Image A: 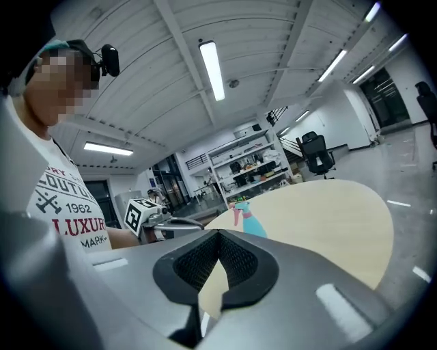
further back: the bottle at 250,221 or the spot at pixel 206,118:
The spot at pixel 206,118
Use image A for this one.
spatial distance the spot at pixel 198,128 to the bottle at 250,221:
3.5 metres
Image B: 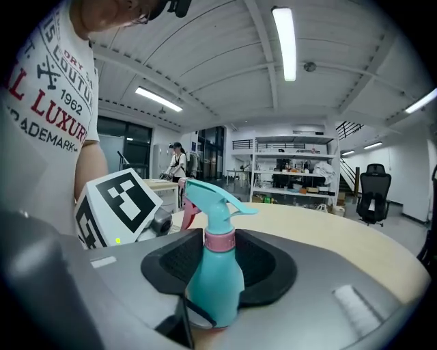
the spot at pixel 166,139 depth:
3.7 metres
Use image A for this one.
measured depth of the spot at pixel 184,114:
2.3 metres
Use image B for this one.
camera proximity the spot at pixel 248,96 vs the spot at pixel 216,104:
The spot at pixel 248,96
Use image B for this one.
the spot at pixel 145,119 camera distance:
2.8 metres
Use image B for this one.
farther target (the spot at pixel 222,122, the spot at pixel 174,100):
The spot at pixel 222,122
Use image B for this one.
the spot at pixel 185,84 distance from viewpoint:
1.8 metres
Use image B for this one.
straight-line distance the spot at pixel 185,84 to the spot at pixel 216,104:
1.1 metres
